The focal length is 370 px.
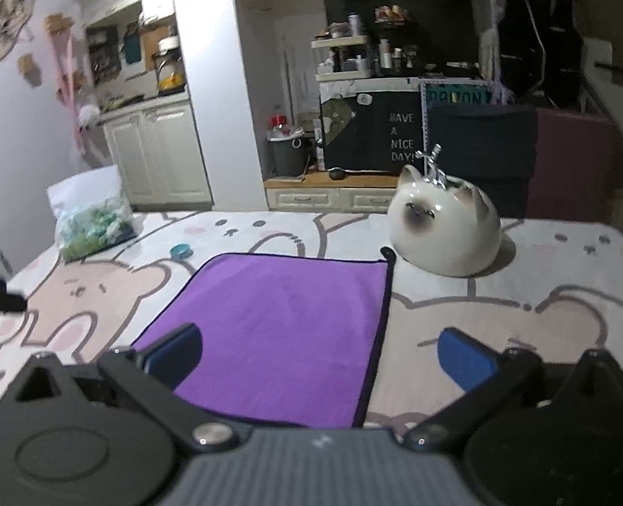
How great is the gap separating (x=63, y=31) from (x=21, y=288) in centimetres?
88.6

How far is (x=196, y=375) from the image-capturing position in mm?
362

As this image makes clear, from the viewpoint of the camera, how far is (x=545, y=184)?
152.1 centimetres

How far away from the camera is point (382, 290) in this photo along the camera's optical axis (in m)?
0.448

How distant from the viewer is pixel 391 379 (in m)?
0.334

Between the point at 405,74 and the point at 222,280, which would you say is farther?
the point at 405,74

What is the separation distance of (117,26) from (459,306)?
3492mm

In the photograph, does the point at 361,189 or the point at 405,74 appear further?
the point at 361,189

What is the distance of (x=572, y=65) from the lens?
4.328ft

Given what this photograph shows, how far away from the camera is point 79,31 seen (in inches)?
36.36

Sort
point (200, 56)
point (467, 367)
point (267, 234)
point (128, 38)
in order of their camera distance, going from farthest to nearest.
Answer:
point (128, 38)
point (200, 56)
point (267, 234)
point (467, 367)

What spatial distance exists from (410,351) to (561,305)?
0.673ft

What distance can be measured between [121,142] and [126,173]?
0.880ft

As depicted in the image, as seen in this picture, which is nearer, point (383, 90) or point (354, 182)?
point (383, 90)

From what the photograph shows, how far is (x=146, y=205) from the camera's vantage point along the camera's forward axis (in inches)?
109.90

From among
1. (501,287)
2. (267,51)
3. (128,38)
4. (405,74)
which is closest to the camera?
(501,287)

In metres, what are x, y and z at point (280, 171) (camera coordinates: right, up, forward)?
(-0.202, 0.532, 2.336)

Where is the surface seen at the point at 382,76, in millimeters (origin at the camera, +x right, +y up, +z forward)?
(400, 1001, 1880)

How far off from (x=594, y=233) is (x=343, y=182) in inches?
70.06

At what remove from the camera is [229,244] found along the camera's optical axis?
0.608 meters

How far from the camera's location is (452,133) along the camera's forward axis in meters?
1.048

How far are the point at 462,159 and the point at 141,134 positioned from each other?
2.288 meters

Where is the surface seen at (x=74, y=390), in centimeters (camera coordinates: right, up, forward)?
(-5.3, -3.1, 6.5)
